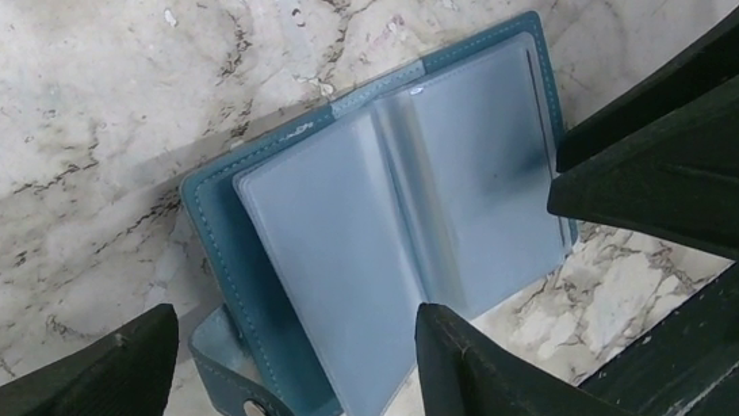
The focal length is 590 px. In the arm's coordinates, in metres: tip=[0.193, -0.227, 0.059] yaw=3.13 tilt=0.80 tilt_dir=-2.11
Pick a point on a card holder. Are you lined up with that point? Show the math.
Card holder: pixel (368, 214)
Where the gripper would land, going straight down: (262, 293)
Offset right in the image ~ 0.045 m
Offset up in the image ~ 0.018 m
Image right, in the arm's axes = (cos(yaw), sin(yaw)) = (cos(3.13), sin(3.13)) = (-1.000, 0.012)
Image up, in the arm's axes = (-sin(yaw), cos(yaw)) = (-0.012, -1.000)
Move = offset right * image right + offset up * image up = 0.045 * (-1.000, 0.012) + 0.018 * (-0.012, -1.000) = (-0.045, -0.017) m
Target = tip + move = (0.193, -0.227) + (-0.045, -0.017) = (0.148, -0.244) m
Distance to move = sqrt((-0.045)**2 + (-0.017)**2) = 0.048 m
Lined up (within 0.02 m)? 0.048 >= 0.02, so no
